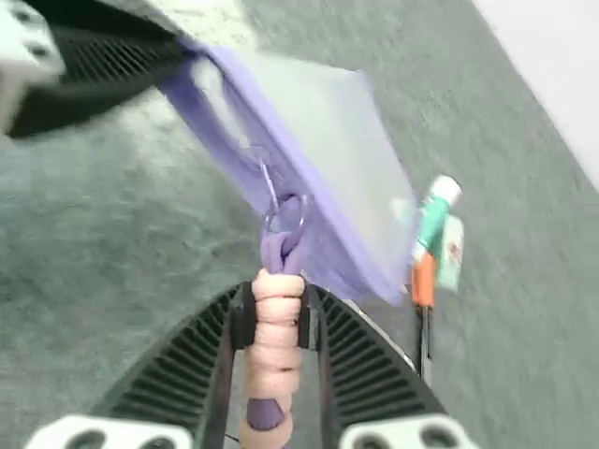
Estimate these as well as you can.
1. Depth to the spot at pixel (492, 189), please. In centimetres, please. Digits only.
38.1
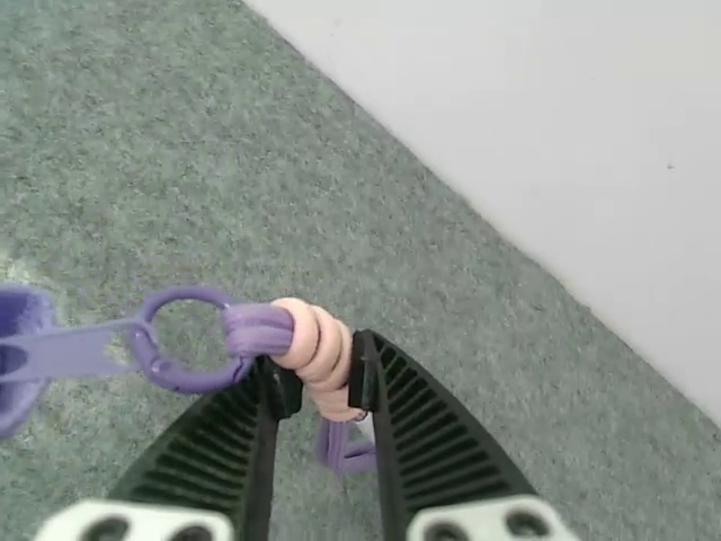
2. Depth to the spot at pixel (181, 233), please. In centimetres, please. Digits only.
29.1
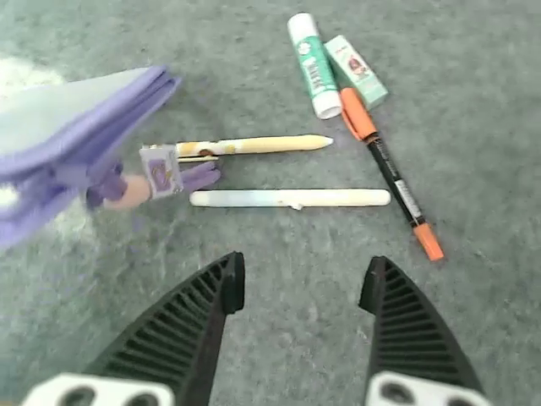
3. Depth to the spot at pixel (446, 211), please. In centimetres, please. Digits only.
26.8
